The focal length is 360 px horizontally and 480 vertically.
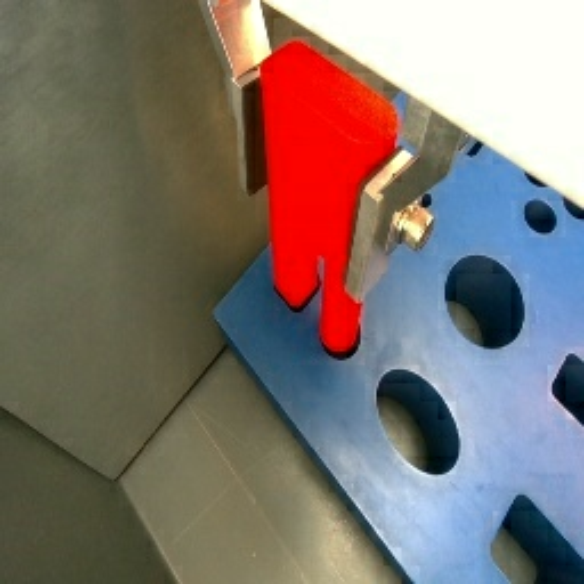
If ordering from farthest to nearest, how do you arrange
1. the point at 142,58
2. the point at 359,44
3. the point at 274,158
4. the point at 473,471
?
the point at 142,58 > the point at 473,471 > the point at 274,158 > the point at 359,44

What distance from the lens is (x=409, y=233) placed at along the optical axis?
4.19 inches

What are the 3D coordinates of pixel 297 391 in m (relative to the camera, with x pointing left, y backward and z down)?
(-0.007, -0.193, 0.039)

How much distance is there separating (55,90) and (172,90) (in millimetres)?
59

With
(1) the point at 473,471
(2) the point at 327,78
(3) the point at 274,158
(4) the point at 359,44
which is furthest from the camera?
(1) the point at 473,471

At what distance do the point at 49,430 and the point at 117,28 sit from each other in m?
0.172

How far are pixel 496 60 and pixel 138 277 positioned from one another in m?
0.198

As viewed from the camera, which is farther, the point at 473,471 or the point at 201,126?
the point at 201,126

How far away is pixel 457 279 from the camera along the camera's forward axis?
0.738 ft

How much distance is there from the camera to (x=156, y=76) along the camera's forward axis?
7.98 inches

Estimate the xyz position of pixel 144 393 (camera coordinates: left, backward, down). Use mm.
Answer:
(90, -227, 47)

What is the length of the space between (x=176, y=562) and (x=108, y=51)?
0.222 m

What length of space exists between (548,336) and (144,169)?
0.779 feet

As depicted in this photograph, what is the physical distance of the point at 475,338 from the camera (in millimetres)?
242

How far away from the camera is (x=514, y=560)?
0.200m

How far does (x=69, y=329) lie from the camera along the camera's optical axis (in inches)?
7.89

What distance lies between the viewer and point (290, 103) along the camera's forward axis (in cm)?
12.0

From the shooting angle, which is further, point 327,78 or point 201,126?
point 201,126

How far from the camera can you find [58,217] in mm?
190

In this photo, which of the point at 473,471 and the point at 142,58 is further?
the point at 142,58

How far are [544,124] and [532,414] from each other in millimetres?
159

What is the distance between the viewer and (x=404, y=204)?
0.106 m

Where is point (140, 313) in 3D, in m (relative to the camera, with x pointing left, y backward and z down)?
(0.089, -0.218, 0.009)
